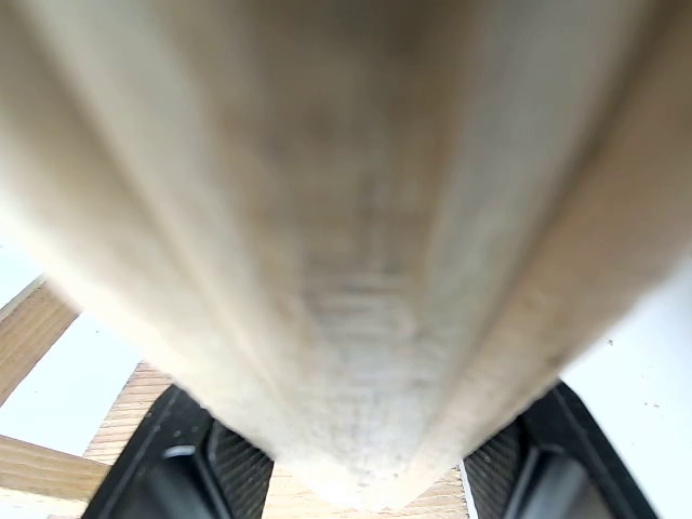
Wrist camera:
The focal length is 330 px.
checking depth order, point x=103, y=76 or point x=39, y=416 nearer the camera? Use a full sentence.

For point x=103, y=76 versus point x=39, y=416, closer to the camera is point x=103, y=76.

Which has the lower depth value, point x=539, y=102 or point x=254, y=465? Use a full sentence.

Out of point x=539, y=102 and point x=254, y=465, closest to the camera is point x=539, y=102.

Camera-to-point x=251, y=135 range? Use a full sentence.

Looking through the camera, point x=251, y=135 is about 3.9 centimetres away.

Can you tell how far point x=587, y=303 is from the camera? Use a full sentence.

Point x=587, y=303 has a depth from the camera of 5.1 centimetres.

